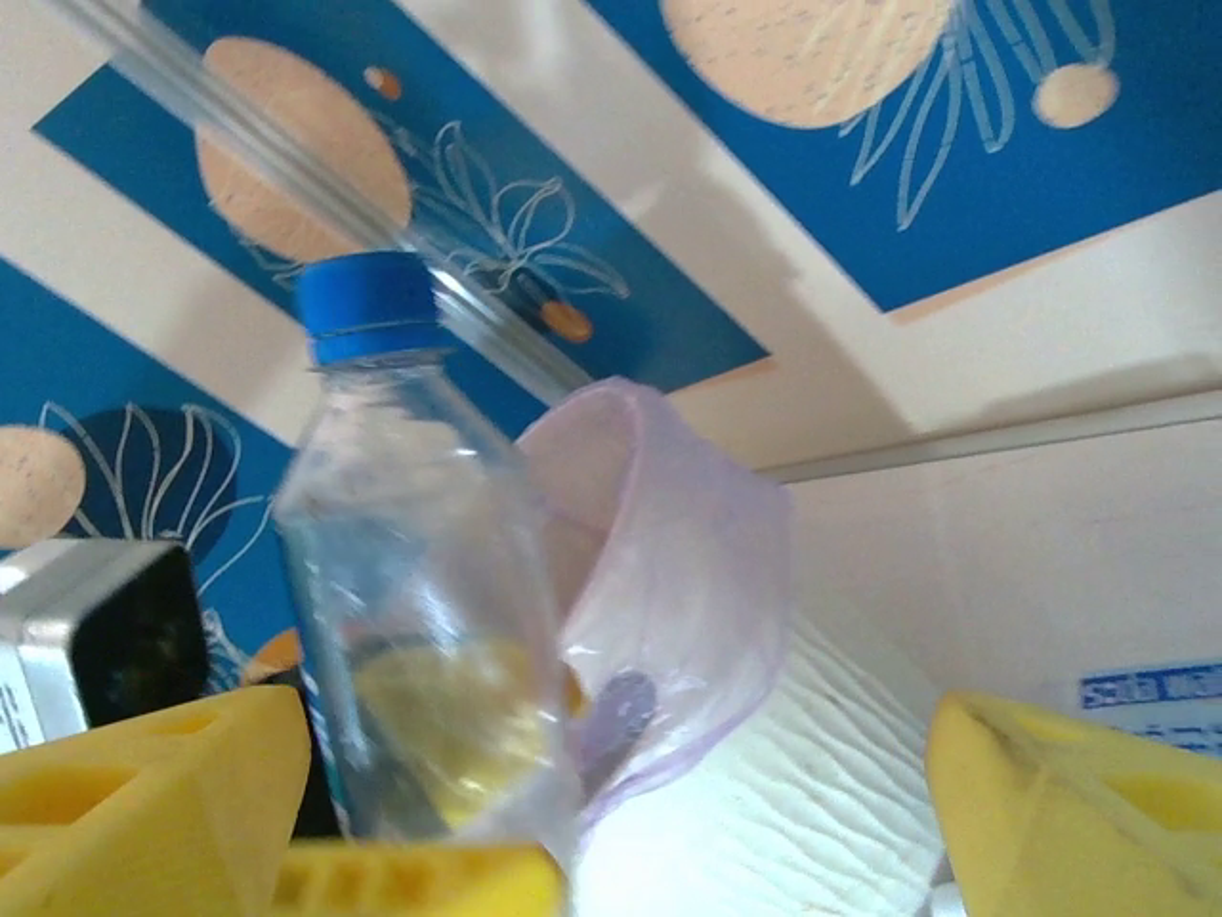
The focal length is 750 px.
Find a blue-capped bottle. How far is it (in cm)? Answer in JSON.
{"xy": [409, 524], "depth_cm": 15.1}
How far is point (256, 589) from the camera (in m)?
0.702
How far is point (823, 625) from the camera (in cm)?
35.8
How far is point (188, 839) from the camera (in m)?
0.070
